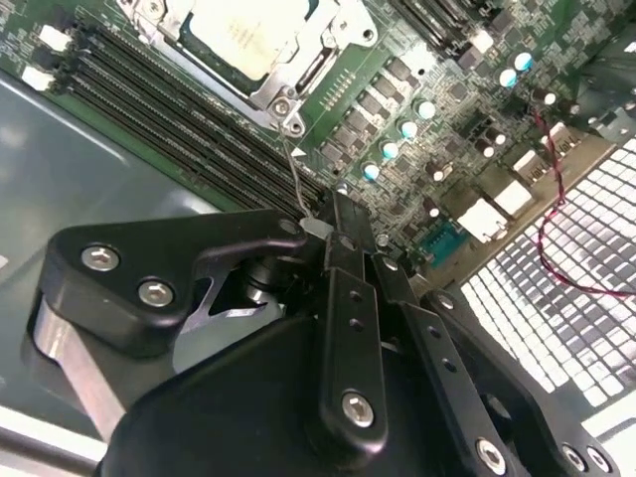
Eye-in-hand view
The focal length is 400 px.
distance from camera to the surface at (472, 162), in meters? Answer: The camera is 0.221 m from the surface at (472, 162).
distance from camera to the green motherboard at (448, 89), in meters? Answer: The camera is 0.201 m from the green motherboard at (448, 89).
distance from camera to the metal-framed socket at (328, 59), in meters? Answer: The camera is 0.187 m from the metal-framed socket at (328, 59).
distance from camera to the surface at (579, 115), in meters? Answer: The camera is 0.202 m from the surface at (579, 115).
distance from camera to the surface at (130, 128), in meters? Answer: The camera is 0.201 m from the surface at (130, 128).
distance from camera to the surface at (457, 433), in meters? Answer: The camera is 0.067 m from the surface at (457, 433).
